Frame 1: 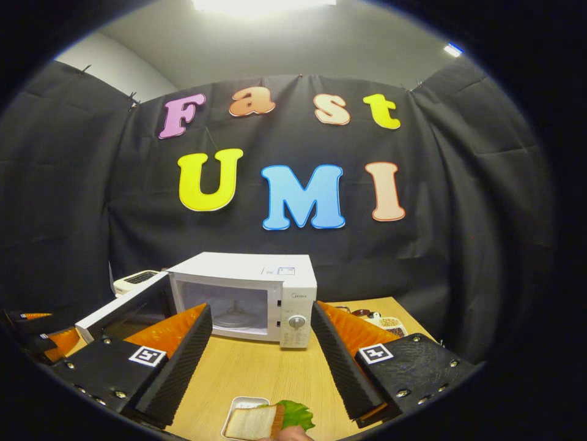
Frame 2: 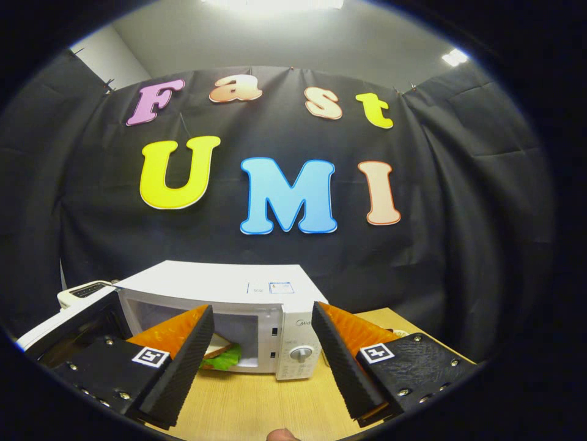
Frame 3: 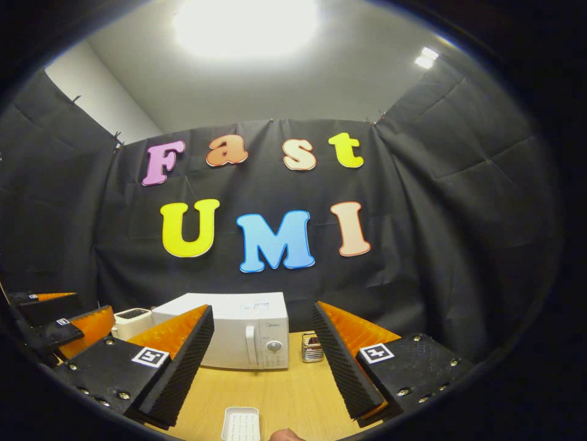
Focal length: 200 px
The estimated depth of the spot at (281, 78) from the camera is 1648mm.
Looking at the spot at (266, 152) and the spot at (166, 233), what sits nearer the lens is the spot at (166, 233).
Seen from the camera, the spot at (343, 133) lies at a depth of 1145mm.
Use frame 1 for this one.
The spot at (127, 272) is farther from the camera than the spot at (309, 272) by 178mm.
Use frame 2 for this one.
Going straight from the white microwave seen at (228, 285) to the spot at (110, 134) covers 930mm.
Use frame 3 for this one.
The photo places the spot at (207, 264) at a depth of 811mm.
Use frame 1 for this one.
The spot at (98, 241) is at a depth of 612mm.
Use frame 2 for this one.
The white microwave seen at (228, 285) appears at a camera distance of 356mm.
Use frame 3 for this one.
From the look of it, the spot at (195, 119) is 2057mm from the camera.
